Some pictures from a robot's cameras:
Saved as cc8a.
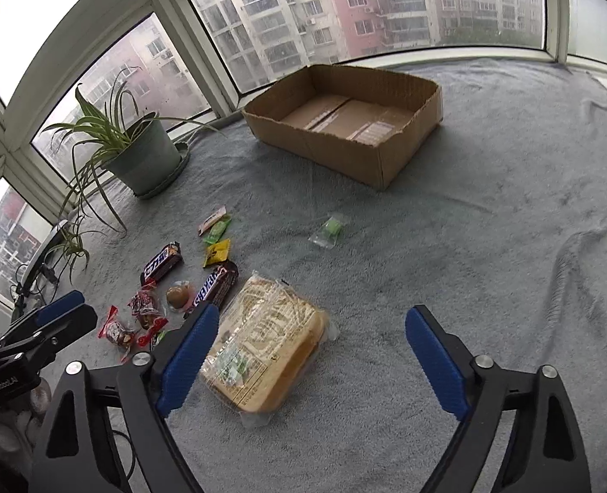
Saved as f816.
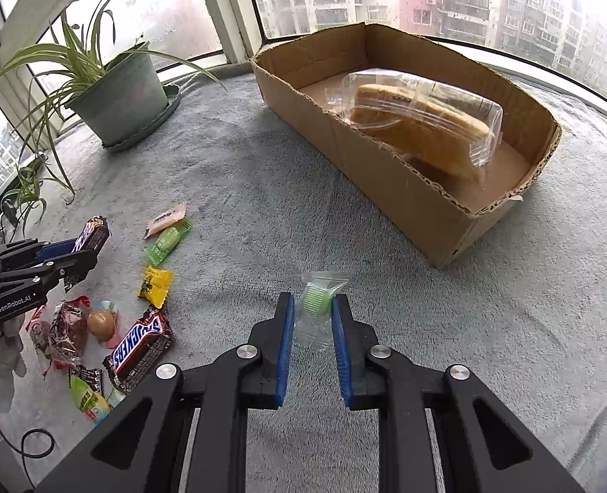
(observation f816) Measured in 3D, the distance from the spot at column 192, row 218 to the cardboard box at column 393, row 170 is 16.1 cm.
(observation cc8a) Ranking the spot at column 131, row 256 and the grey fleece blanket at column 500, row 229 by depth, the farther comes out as the spot at column 131, row 256.
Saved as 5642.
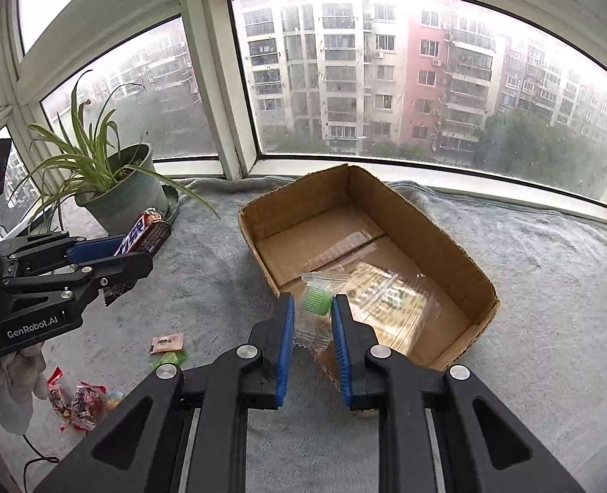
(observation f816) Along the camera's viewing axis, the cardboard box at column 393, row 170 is 12.5 cm out.
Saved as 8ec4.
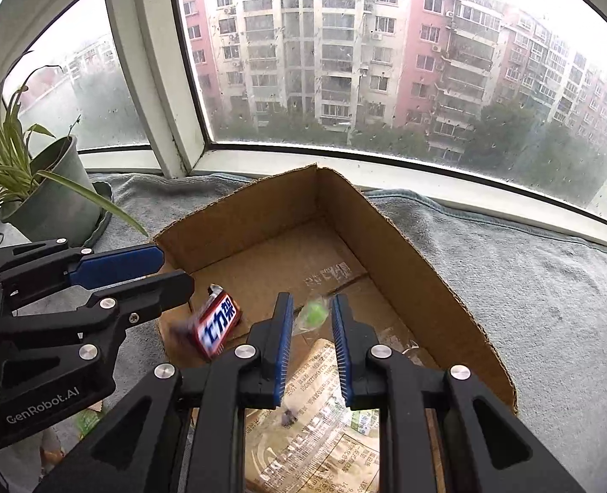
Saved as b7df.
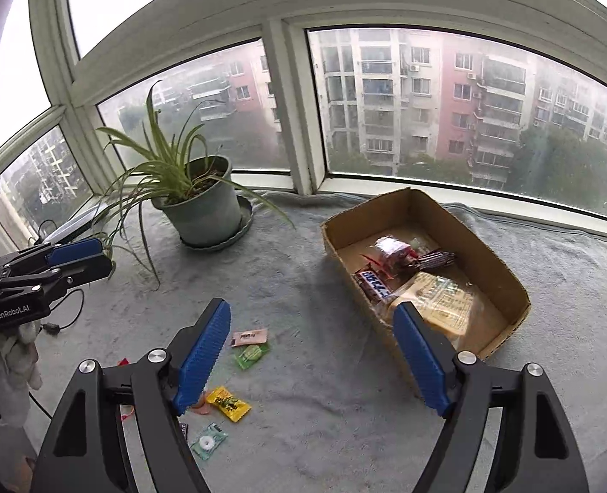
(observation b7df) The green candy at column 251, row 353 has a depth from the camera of 30.0 cm.
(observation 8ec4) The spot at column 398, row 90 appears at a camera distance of 21.5 cm.
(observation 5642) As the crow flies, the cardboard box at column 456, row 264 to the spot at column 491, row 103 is 25.9 cm.
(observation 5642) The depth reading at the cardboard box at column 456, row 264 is 23.5 cm.
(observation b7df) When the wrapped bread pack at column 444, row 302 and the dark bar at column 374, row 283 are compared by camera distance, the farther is the dark bar.
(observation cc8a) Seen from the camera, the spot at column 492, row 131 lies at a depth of 26.4 cm.
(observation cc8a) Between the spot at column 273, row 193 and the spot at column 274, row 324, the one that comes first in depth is the spot at column 274, row 324.
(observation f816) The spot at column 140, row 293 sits 17.3 cm from the camera.
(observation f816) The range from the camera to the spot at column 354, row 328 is 9.5 cm.
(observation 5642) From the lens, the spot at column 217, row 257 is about 33.4 cm away.
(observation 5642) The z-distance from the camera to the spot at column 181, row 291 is 30.4 cm.
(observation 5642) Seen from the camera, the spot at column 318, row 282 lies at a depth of 13.7 cm.
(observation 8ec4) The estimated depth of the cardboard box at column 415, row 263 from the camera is 17.0 cm.
